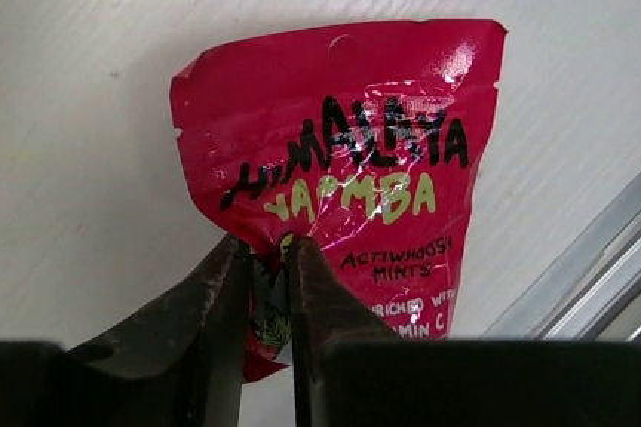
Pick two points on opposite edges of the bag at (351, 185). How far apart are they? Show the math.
True size ≈ 6.7 cm
Endpoints: (209, 218), (480, 156)
Size in the image = √((480 − 209)² + (218 − 156)²) = 278 px
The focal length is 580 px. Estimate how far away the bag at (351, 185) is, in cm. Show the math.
Depth = focal length × true size ÷ size in the image = 580 × 6.7 ÷ 278 = 14.0 cm
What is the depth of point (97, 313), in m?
0.159
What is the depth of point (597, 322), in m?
0.191
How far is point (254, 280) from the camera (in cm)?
13.7
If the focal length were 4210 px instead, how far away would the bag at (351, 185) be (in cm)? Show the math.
Depth = focal length × true size ÷ size in the image = 4210 × 6.7 ÷ 278 = 101.5 cm
